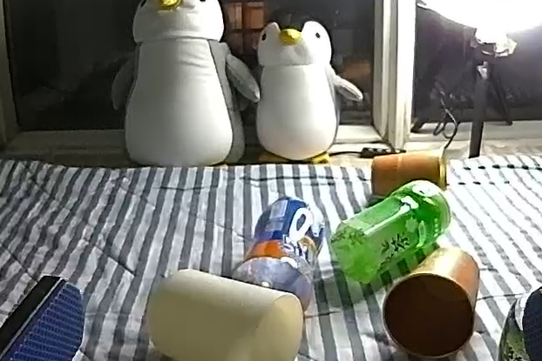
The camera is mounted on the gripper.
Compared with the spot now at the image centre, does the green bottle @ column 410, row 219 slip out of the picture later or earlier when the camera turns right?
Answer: later
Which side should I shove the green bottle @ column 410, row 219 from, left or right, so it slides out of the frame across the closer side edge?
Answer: left
